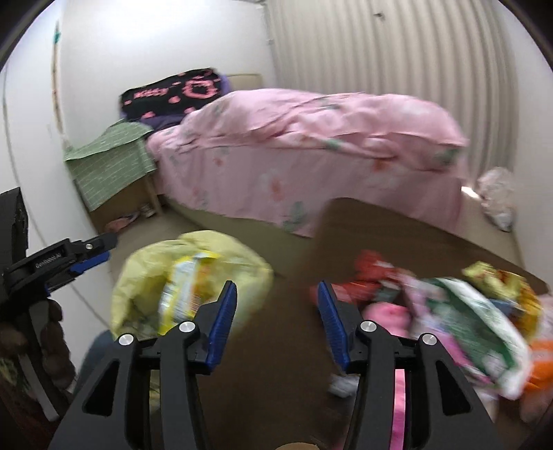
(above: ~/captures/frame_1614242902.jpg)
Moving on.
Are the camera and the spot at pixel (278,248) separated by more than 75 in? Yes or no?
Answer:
No
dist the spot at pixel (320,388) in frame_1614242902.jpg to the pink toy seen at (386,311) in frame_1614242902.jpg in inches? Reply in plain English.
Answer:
roughly 3.4 in
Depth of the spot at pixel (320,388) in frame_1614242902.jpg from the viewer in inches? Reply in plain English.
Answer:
Estimated at 5.5 in.
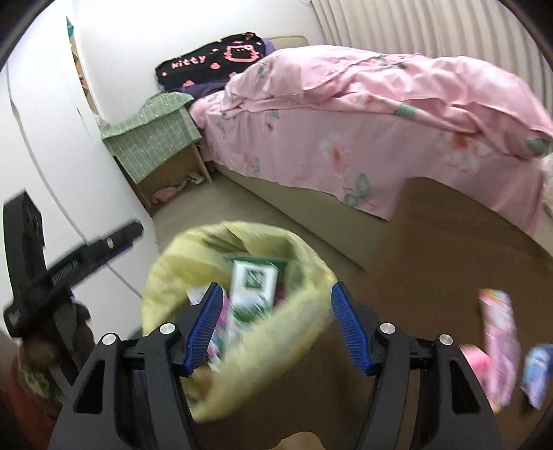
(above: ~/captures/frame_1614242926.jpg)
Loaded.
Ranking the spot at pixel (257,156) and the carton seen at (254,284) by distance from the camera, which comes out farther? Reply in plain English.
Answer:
The spot at pixel (257,156) lies farther out.
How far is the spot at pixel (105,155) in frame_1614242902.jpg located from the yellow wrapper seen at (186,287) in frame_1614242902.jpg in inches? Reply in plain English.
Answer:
Around 57.4 in, point to point.
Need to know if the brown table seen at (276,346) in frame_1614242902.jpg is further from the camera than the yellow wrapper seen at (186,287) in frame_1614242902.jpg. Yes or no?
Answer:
No
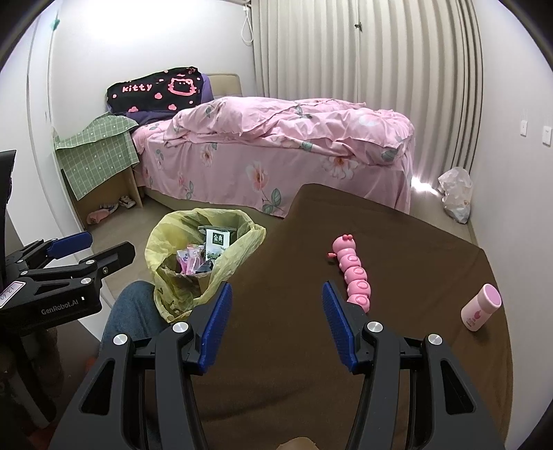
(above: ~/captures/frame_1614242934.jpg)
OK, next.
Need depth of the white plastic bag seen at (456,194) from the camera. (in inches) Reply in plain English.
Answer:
The camera is 50.2 in from the white plastic bag seen at (456,194).
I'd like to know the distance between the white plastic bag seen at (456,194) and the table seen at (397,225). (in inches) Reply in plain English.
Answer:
Estimated: 59.0 in.
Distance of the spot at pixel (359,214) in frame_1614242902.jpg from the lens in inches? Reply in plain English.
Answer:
Depth: 13.4 in.
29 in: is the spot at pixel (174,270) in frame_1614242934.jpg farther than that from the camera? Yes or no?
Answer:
No
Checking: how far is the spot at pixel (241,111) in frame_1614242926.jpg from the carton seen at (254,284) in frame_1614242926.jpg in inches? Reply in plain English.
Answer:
About 29.7 in apart.
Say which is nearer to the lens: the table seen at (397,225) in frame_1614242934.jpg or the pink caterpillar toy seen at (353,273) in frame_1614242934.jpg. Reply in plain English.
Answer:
The pink caterpillar toy is nearer the lens.
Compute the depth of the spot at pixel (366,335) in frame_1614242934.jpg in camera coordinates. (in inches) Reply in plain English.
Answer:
I'd say 2.8 in.
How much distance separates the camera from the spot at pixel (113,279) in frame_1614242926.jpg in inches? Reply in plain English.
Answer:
Around 18.9 in.
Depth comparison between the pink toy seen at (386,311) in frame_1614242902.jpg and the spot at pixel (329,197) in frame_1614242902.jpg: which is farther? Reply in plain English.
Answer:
My answer is the spot at pixel (329,197) in frame_1614242902.jpg.
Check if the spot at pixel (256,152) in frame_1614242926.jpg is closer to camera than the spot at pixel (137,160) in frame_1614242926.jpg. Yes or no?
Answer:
Yes
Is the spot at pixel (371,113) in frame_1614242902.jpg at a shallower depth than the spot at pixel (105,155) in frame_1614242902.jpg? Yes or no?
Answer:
Yes
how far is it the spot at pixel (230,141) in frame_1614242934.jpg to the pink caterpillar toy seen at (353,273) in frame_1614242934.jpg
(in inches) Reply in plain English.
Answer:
Around 27.8 in.
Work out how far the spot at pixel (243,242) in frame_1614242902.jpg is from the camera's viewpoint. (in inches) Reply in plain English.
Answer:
About 36.6 in from the camera.
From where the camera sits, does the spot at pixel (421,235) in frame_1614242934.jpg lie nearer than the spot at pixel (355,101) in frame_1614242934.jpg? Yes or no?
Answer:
Yes
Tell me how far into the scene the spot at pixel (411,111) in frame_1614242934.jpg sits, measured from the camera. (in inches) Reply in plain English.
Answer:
I'd say 62.0 in.
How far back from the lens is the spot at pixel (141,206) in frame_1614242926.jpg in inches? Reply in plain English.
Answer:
51.4 in or so.
